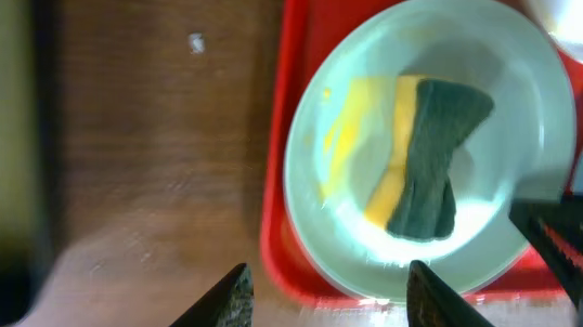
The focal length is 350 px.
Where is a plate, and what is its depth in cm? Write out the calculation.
Pixel: (455, 37)
Edges: (339, 286), (515, 12)
Size in the image = sqrt((515 - 339)**2 + (286 - 12)**2) = 326 px
True size ~ 19.1 cm
Depth = focal length * true size / size in the image = 350 * 19.1 / 326 = 20.5 cm
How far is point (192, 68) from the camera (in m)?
0.182
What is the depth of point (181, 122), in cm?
18.7
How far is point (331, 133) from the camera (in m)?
0.205
